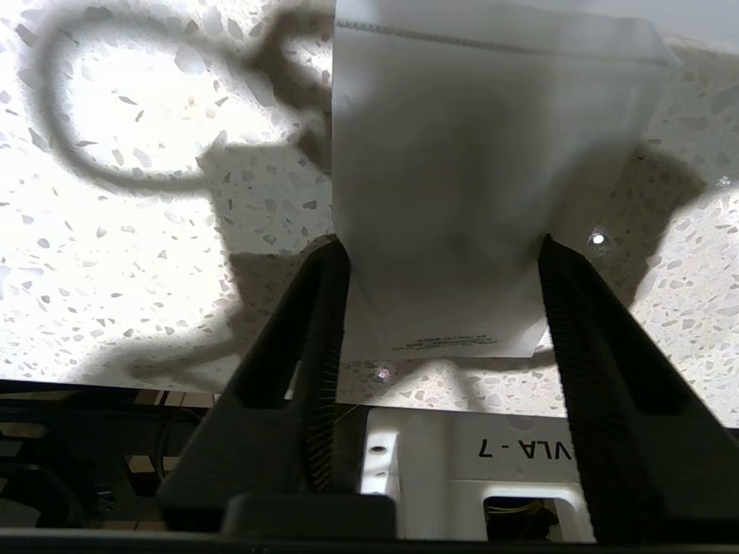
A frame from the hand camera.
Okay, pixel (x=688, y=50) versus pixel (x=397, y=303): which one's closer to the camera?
Pixel (x=688, y=50).
